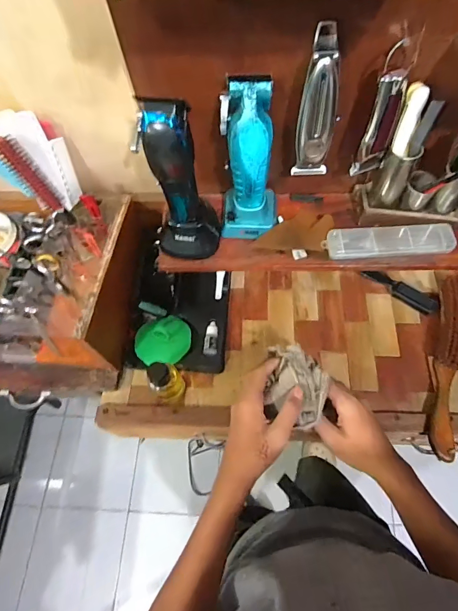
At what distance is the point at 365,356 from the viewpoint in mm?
537

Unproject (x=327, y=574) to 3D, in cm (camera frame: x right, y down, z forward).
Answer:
(8.3, 22.6, 32.2)

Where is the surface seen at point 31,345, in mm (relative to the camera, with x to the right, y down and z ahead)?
(-269, 54, 524)

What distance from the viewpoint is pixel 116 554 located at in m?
1.303

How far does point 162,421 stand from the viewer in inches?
20.13

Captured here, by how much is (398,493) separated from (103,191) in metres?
0.535

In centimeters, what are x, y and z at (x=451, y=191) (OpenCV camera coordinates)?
(27.4, -14.1, 44.5)

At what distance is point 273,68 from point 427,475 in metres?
1.398

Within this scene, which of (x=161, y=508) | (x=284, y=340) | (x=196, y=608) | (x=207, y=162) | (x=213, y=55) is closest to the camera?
(x=213, y=55)

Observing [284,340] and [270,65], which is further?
[284,340]

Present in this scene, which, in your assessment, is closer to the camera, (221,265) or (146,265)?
(221,265)

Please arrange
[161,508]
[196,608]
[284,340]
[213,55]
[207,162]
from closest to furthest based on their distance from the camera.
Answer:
[213,55] → [196,608] → [207,162] → [284,340] → [161,508]

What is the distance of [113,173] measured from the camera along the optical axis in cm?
52.1

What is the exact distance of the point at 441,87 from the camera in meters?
0.390

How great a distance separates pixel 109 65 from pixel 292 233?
0.896 feet

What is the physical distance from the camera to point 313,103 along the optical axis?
35.6cm

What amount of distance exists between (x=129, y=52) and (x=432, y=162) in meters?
0.365

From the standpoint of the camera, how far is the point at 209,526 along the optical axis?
1.302 feet

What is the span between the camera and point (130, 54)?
0.351 metres

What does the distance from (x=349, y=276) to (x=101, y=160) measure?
40.7cm

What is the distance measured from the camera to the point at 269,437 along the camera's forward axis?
0.420 m

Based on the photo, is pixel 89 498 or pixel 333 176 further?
pixel 89 498

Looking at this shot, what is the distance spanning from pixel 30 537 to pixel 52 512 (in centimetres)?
9.0
